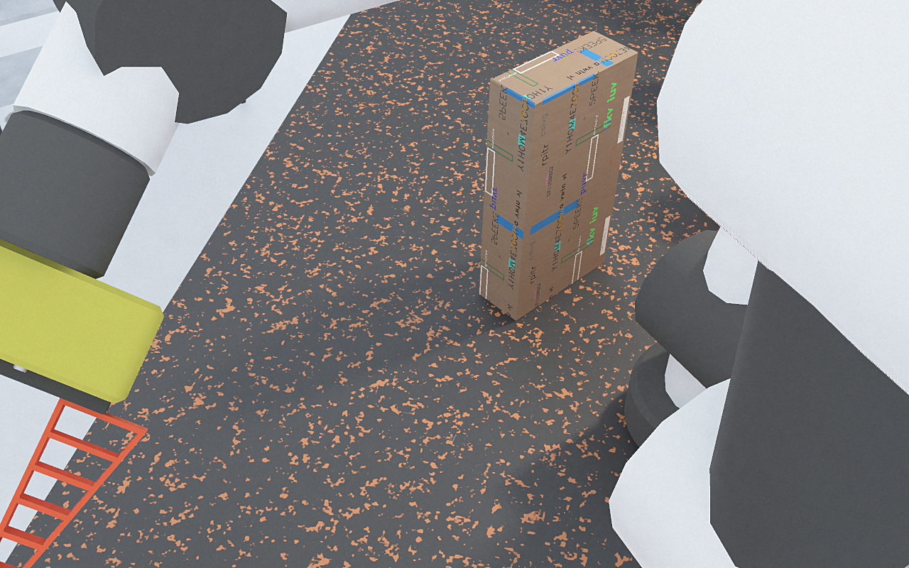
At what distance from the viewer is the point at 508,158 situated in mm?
641

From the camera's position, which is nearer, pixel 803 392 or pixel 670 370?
pixel 803 392

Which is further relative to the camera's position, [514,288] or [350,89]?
[350,89]

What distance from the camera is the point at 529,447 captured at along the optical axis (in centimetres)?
63.4

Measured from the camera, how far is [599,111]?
2.143 feet

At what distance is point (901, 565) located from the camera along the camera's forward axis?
1.134 feet

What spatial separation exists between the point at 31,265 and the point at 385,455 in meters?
0.299

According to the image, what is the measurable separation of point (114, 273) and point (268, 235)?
1.334 metres

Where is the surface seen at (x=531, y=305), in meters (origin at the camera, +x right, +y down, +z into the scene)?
(0.056, 0.016, 0.724)

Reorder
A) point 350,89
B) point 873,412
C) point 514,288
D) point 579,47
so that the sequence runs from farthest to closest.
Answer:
point 350,89
point 514,288
point 579,47
point 873,412

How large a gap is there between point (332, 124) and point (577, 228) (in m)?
0.296

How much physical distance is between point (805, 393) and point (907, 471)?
40 millimetres

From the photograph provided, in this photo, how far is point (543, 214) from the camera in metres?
0.670

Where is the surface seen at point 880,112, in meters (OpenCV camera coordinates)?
(0.099, -0.040, 0.232)

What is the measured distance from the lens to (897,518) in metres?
0.322

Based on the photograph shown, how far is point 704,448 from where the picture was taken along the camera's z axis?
399mm

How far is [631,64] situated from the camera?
2.135 feet
